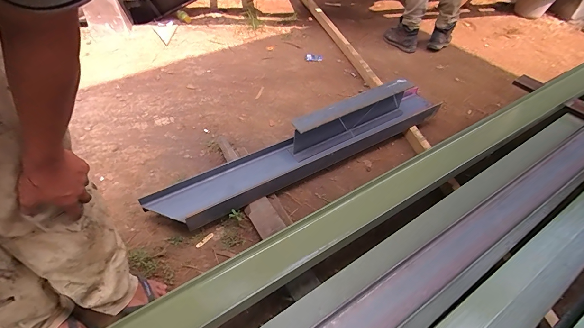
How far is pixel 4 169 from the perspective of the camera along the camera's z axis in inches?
18.62

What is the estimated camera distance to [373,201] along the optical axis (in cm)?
155.2

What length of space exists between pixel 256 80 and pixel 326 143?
2.330 feet

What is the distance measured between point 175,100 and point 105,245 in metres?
0.940

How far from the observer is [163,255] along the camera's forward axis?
0.966m

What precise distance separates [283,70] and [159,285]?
1.329 meters

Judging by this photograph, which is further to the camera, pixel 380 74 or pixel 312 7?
pixel 312 7

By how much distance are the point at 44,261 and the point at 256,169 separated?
2.077 ft

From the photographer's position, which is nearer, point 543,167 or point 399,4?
point 543,167

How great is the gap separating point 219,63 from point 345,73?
745 mm

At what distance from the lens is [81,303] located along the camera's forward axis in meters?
0.738

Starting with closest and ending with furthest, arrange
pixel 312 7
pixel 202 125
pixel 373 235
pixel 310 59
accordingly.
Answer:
1. pixel 373 235
2. pixel 202 125
3. pixel 310 59
4. pixel 312 7

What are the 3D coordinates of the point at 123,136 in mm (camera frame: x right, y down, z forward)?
(-733, -121, 1340)

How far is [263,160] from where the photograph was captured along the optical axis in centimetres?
112.5

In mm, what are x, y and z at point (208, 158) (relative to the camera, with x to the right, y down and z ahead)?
(-343, -22, 1263)

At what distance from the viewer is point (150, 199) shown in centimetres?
99.7

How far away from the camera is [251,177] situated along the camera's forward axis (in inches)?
42.64

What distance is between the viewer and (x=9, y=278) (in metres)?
0.653

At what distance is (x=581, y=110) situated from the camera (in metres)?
1.298

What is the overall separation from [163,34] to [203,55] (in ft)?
1.218

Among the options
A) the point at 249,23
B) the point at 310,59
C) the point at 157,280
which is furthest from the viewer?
the point at 249,23

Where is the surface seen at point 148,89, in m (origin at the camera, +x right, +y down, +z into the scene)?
(-0.737, -0.384, 1.582)

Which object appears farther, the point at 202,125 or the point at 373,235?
the point at 202,125
